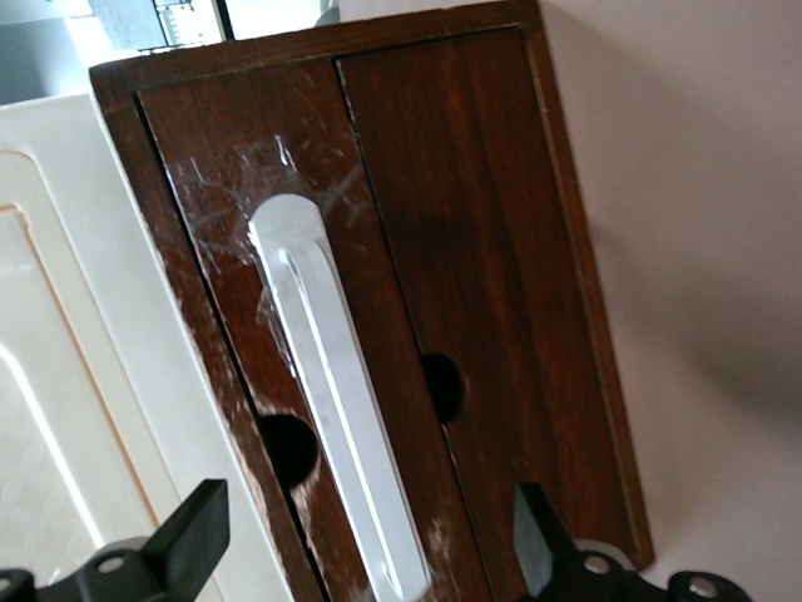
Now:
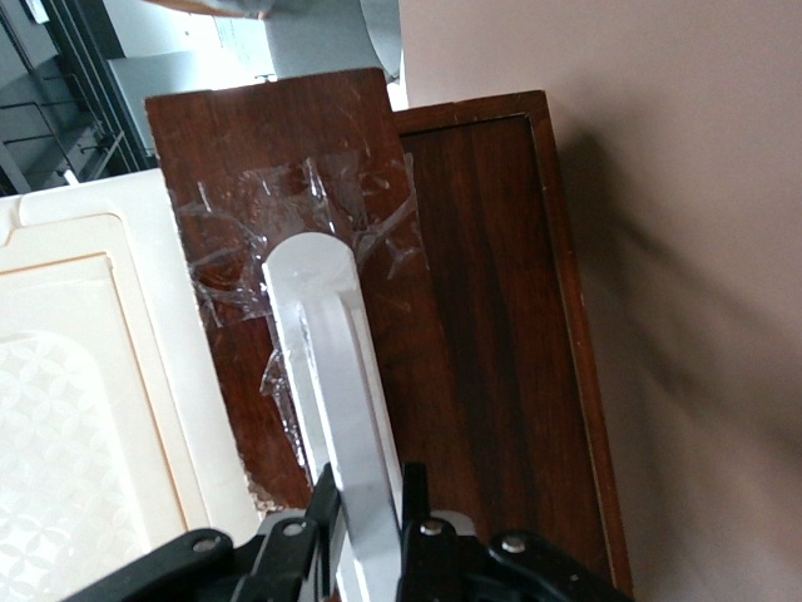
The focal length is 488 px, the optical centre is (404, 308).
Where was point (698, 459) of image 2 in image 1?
[741, 384]
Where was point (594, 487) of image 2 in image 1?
[610, 432]
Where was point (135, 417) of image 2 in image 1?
[84, 417]
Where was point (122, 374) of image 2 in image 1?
[59, 364]
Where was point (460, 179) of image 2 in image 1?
[456, 100]
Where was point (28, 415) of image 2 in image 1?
out of view
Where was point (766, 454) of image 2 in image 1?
out of view
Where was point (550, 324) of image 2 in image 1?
[559, 261]
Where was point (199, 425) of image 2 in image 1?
[171, 418]
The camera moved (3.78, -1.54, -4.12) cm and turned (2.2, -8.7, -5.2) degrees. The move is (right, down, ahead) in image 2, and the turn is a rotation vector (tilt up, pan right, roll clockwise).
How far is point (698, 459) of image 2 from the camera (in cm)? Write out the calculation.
In image 1: (741, 384)
Lens distortion: small
With the camera's turn undone = (741, 384) rotated by (-2.2, 8.7, 5.2) degrees = (857, 453)
Shift in x = 857 - 698 = 159 px
Pixels from centre = 857 - 404 = 453 px
Depth = (focal length * move right - pixels from centre * move ahead) / shift = (488 * 3.78 - 453 * (-4.12)) / 159 = (1844.64 - (-1866.36)) / 159 = 3711 / 159 = 23.3 cm
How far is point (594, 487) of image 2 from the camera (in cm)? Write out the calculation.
In image 1: (610, 432)
Lens distortion: small
With the camera's turn undone = (610, 432) rotated by (-2.2, 8.7, 5.2) degrees = (693, 486)
Shift in x = 693 - 594 = 99 px
Pixels from centre = 693 - 404 = 289 px
Depth = (focal length * move right - pixels from centre * move ahead) / shift = (488 * 3.78 - 289 * (-4.12)) / 99 = (1844.64 - (-1190.68)) / 99 = 3035.32 / 99 = 30.7 cm
